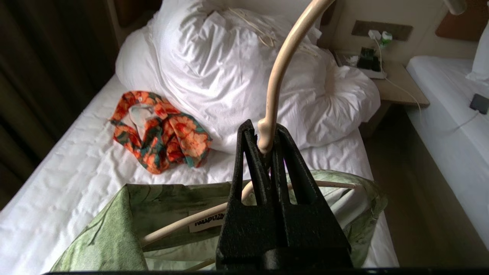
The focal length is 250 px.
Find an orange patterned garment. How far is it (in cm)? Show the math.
Position in the image: (175, 141)
Opposite edges: (139, 162), (176, 108)
Span in the image = √((176 − 139)² + (162 − 108)²) = 65 px
Physical span ≈ 22.9 cm
Depth = focal length × physical span ÷ span in the image = 250 × 22.9 ÷ 65 = 88.1 cm
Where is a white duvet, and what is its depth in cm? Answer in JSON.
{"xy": [208, 44], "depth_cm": 82.6}
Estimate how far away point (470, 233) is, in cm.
114.0
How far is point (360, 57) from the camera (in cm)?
146.5
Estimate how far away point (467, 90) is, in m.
1.307
